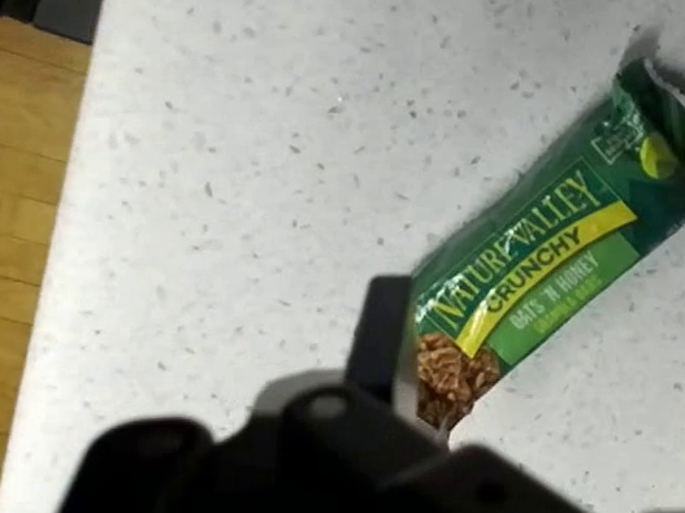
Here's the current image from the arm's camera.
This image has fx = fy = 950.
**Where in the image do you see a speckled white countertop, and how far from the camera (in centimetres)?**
(276, 133), 28.7 cm

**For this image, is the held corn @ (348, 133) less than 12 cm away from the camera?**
I can't find the held corn in this picture.

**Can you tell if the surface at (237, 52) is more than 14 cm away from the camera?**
yes

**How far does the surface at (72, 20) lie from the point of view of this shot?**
Approximately 110.3 cm.

